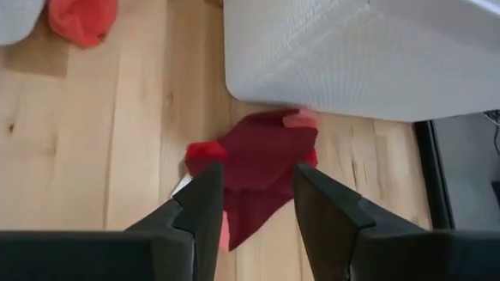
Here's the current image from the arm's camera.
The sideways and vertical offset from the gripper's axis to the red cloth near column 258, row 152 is 1.9cm to the right and 6.7cm down.
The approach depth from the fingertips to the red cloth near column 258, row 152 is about 16.1cm.
